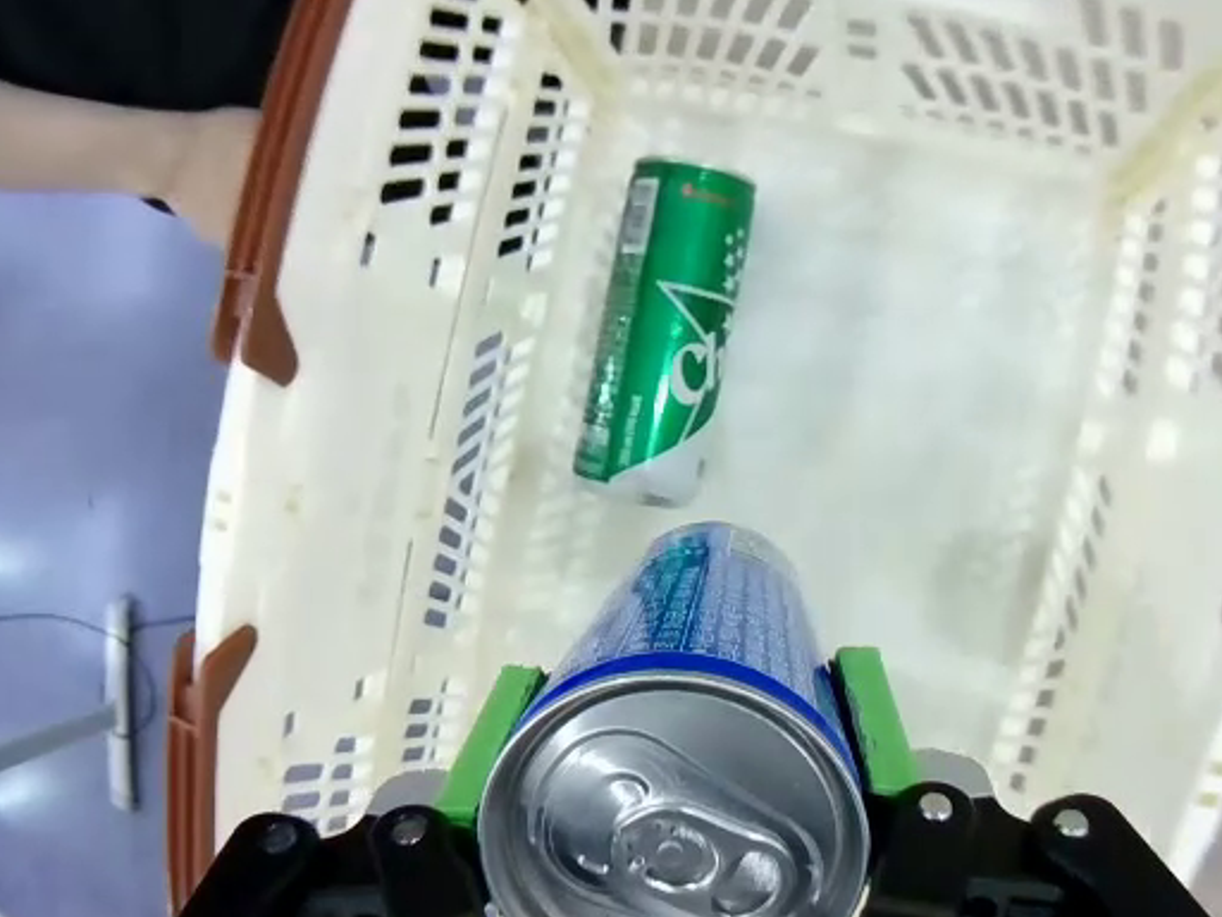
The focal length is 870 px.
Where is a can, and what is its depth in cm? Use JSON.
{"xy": [683, 230], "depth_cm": 31.4}
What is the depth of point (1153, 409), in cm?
24.6
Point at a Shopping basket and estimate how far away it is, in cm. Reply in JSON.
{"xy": [1051, 122], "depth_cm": 28.0}
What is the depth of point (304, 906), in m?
0.090
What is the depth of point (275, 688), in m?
0.229
